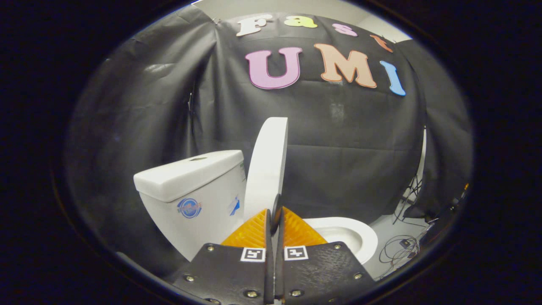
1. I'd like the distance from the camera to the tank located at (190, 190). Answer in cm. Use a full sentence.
Measured from the camera, the tank located at (190, 190) is 19.0cm away.
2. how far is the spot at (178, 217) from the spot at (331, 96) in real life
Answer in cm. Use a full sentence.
The straight-line distance between the spot at (331, 96) and the spot at (178, 217) is 77.3cm.
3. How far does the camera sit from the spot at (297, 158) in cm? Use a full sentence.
The camera sees the spot at (297, 158) at a depth of 69.2cm.
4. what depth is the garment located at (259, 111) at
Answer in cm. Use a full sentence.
The camera can't see the garment from here.
